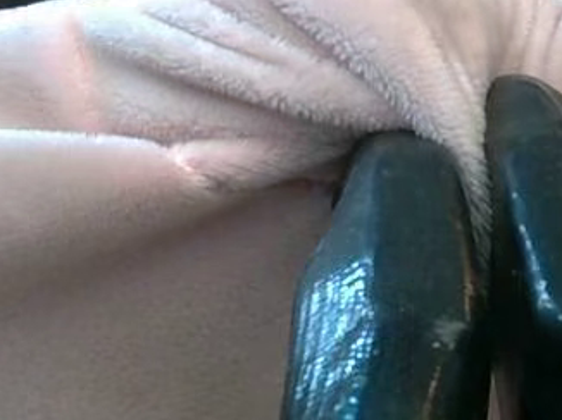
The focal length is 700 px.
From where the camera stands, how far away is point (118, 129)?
0.094 m

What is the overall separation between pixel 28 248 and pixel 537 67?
0.072m

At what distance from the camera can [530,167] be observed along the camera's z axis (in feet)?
0.217

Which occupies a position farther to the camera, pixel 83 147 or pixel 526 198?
pixel 83 147

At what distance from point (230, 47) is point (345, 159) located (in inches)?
0.80

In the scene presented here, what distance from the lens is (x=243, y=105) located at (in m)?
0.088

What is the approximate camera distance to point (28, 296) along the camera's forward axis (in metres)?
0.090

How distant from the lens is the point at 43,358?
91mm

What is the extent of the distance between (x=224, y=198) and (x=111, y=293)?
19 millimetres

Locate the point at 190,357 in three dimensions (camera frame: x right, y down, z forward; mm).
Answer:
(-12, 19, 95)

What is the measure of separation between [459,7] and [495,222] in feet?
0.120

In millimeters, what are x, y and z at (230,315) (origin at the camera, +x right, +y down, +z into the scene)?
(-7, 14, 96)

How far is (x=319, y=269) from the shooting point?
6.4 cm

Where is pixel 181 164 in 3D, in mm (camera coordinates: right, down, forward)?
(-13, -6, 91)

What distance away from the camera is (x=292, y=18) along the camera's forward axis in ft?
0.276

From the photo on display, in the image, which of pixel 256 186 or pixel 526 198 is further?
pixel 256 186

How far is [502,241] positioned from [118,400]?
0.177ft

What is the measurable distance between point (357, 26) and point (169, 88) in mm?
27

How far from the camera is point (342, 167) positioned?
89mm

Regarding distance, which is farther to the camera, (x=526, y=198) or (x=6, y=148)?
(x=6, y=148)

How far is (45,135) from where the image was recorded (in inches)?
3.73
